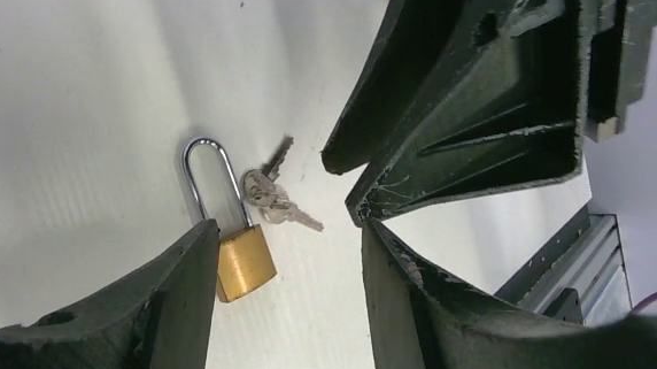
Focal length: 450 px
Horizontally, the brass padlock is offset from the gripper to the left.
For the fingertips to be even with the silver shackle, the arm must advance 5.8 cm.
The left-right offset of the silver shackle with respect to the end effector is 4.2 cm to the left.
The along-axis distance from the fingertips to the brass padlock works out to 1.3 cm.
